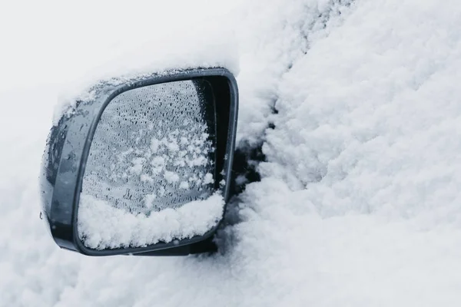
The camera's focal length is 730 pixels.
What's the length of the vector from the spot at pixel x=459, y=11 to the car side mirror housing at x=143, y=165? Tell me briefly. I get 37.7 centimeters.
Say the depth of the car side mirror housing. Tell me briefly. Approximately 80.4 centimeters.
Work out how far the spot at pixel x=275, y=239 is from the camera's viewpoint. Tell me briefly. 82.0 centimeters.
